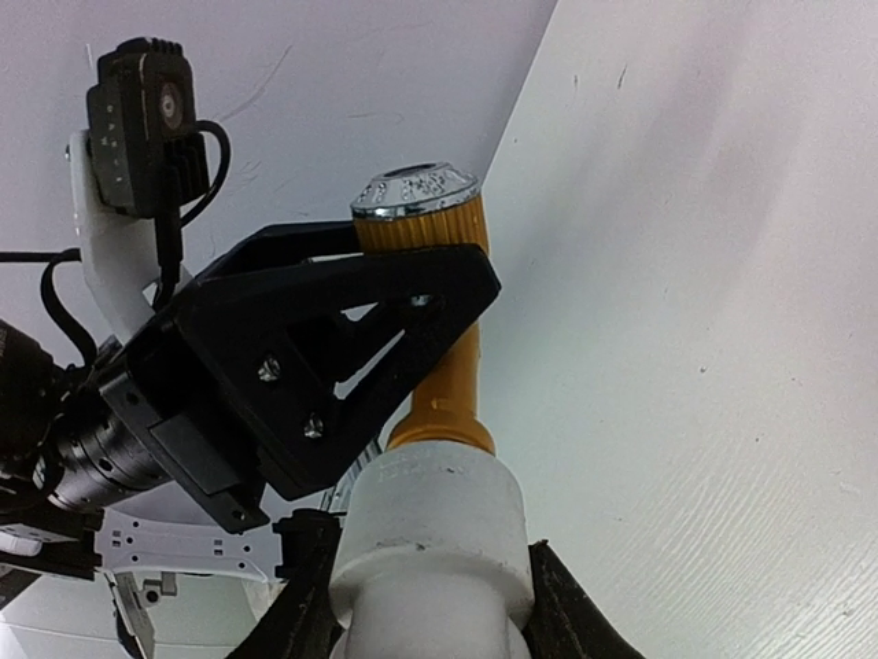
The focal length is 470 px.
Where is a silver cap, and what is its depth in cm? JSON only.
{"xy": [425, 188], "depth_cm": 12.1}
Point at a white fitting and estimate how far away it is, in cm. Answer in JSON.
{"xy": [431, 573], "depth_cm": 6.8}
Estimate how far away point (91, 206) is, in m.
0.112
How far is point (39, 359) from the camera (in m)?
0.134
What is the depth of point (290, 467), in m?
0.126
